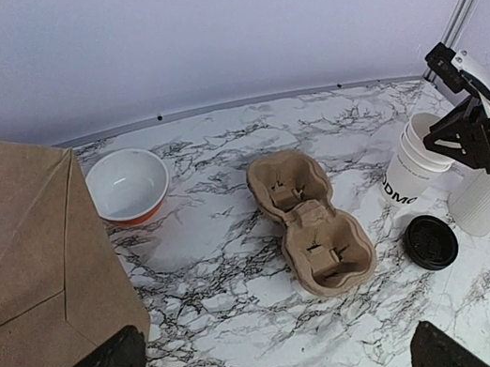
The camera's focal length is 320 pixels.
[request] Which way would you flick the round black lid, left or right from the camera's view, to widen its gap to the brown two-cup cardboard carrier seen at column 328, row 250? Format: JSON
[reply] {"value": "right"}
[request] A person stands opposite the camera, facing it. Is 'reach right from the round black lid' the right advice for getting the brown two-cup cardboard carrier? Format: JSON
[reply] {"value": "yes"}
